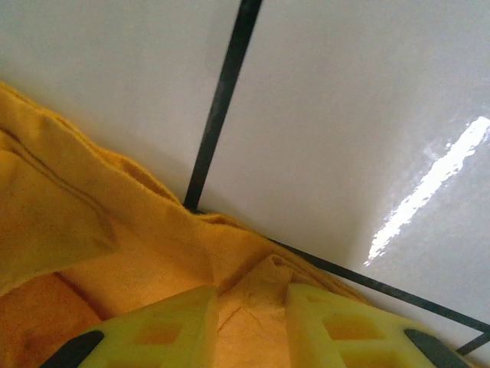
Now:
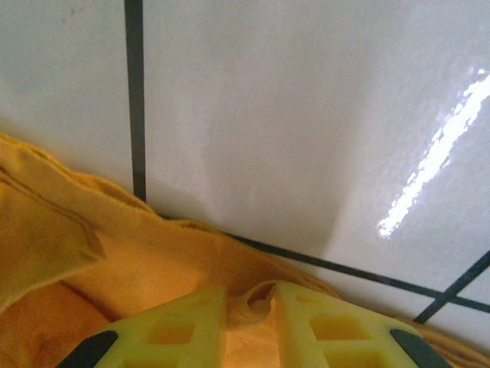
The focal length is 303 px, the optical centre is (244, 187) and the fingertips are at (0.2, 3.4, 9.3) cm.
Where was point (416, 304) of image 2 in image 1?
[456, 334]
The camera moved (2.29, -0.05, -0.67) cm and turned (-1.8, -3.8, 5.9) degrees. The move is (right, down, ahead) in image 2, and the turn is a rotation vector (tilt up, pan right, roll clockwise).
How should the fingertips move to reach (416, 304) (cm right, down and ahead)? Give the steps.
Same point in image 1: (456, 334)
Lens distortion: small
Without the rotation = (456, 334) rotated by (1.8, 3.8, -5.9) degrees = (499, 305)
Shift in x = 499 - 416 = 83 px
Pixels from centre = 499 - 244 = 255 px
Depth = (focal length × move right - pixels from centre × move ahead) / shift = (303 × 2.29 - 255 × (-0.67)) / 83 = (693.87 - (-170.85)) / 83 = 864.72 / 83 = 10.4 cm
Right of the camera = (x - centre x) × depth / focal length = (416 - 244) × 10.4 / 303 = 5.9 cm
Down from the camera = (y - centre y) × depth / focal length = (304 - 187) × 10.4 / 303 = 4.0 cm
Offset = (right, down, depth) - fingertips = (5.9, 4.0, 10.4) - (0.2, 3.4, 9.3) = (5.7, 0.6, 1.1) cm
Between the fingers? no
